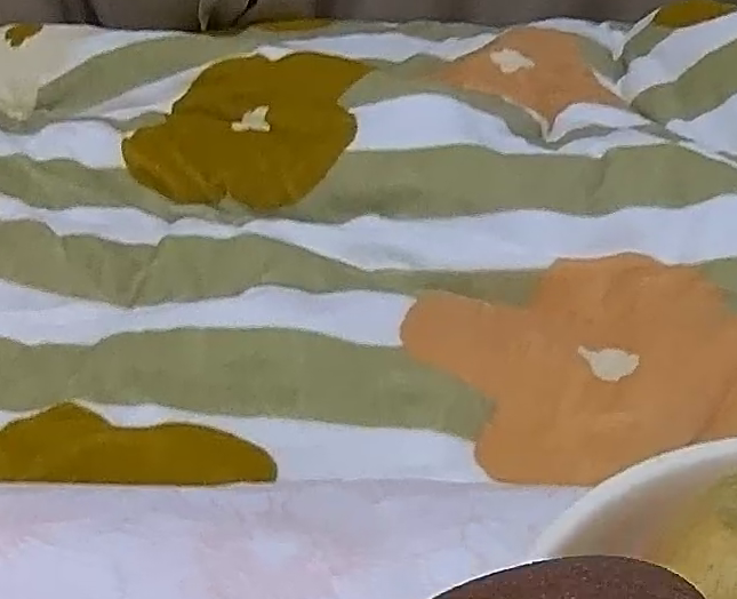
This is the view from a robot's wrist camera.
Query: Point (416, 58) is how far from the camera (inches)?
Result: About 41.6 in from the camera.
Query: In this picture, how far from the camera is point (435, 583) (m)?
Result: It's roughly 0.236 m from the lens.
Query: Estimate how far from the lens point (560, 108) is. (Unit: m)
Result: Roughly 0.916 m.
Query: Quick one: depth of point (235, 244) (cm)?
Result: Depth: 71.6 cm.
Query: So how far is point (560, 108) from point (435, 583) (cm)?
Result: Roughly 76.5 cm.
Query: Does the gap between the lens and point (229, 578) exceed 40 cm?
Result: No.
